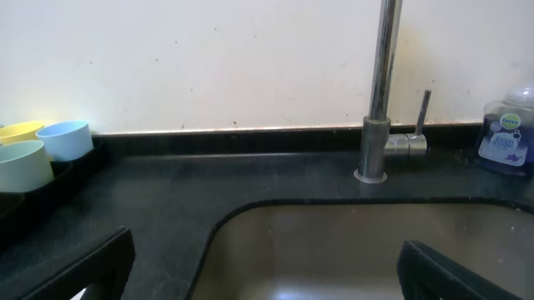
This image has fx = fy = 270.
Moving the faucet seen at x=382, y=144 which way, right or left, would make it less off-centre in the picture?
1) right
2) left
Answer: 2) left
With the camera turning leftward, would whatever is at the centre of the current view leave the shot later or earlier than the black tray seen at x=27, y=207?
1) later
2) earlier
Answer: 2) earlier
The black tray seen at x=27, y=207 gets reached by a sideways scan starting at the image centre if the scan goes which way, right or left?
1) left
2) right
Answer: 1) left
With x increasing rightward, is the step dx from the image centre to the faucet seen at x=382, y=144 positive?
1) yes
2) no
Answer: 1) yes
